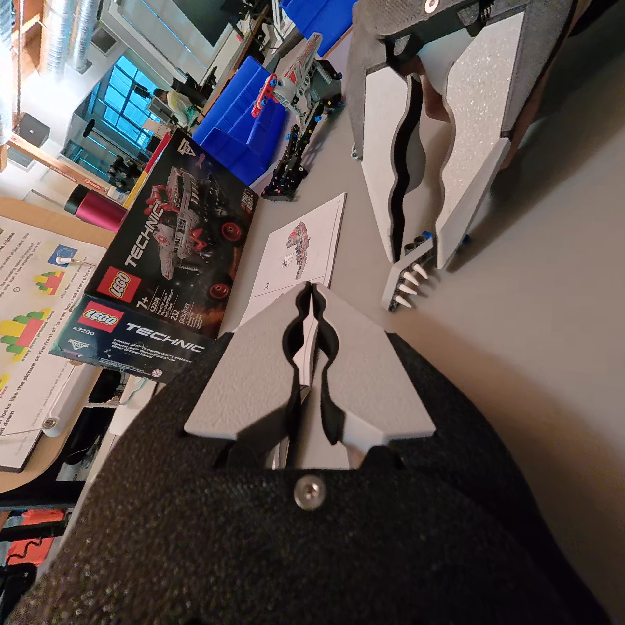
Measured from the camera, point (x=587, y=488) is 4 in away.
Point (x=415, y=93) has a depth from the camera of 5 in.
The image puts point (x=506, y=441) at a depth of 4 in.
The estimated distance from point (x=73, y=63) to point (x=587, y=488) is 322 in.
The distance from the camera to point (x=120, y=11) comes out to 185 in.
